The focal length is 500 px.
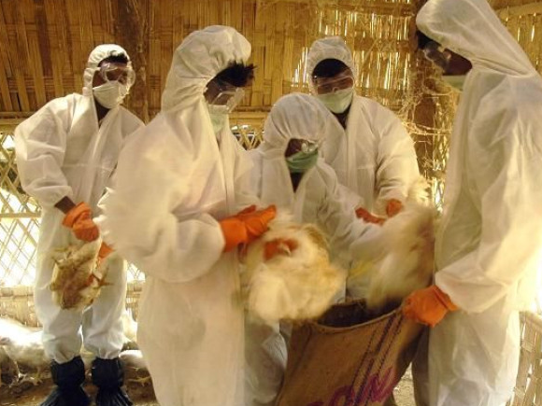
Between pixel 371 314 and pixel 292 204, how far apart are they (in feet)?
1.93

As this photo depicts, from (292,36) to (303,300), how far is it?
2.41 m

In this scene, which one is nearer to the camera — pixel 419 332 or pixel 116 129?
pixel 419 332

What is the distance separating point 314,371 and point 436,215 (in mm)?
745

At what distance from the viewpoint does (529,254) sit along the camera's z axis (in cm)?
153

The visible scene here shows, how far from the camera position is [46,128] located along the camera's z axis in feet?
7.79

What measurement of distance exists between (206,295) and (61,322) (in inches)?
50.1

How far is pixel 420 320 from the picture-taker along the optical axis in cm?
163

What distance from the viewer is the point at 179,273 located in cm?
147

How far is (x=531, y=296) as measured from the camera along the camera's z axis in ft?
5.65

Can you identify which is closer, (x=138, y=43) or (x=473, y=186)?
(x=473, y=186)

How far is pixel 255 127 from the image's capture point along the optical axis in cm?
363

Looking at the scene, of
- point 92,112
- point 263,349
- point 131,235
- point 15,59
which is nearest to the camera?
point 131,235

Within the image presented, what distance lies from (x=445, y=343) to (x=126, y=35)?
253 centimetres

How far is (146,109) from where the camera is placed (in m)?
3.21

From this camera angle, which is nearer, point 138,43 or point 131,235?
point 131,235

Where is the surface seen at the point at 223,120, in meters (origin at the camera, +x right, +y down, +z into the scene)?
(-0.16, -0.28, 1.69)

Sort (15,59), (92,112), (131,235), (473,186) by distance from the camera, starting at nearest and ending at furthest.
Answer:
(131,235) → (473,186) → (92,112) → (15,59)

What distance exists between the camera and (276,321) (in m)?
1.68

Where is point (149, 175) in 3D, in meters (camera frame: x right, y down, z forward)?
(-0.35, -0.08, 1.41)

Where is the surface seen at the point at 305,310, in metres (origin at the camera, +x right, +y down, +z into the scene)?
(0.11, 0.33, 1.53)

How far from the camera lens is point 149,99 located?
3300mm

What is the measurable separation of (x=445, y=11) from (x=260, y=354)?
4.64 feet
